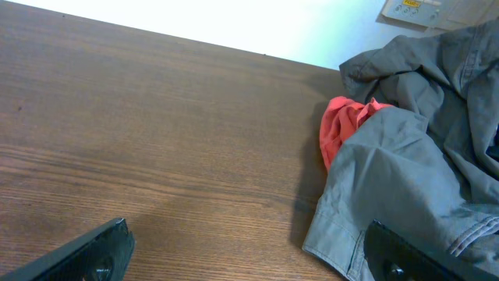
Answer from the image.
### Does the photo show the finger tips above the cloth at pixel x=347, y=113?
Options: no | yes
no

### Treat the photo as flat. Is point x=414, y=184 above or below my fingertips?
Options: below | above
above

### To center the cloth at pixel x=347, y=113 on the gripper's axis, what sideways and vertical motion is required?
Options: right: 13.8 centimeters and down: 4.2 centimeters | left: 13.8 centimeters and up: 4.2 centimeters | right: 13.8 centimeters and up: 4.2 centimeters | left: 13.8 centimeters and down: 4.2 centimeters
right: 13.8 centimeters and down: 4.2 centimeters

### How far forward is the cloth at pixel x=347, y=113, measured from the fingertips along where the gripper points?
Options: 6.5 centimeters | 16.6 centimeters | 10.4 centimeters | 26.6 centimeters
26.6 centimeters

